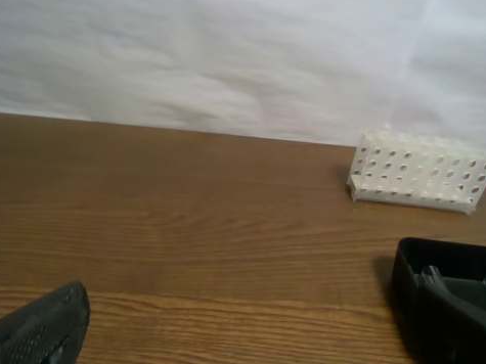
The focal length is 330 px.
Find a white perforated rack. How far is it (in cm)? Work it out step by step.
Position in the image: (412, 170)
Opposite edges: (419, 206), (427, 136)
Apparent size = √((427 − 419)² + (206 − 136)²) = 70 px
Real size ≈ 10.3 cm
Distance from the camera = focal length × real size ÷ apparent size = 330 × 10.3 ÷ 70 = 48.6 cm
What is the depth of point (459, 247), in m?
0.346
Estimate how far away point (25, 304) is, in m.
0.282
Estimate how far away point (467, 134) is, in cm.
63.8
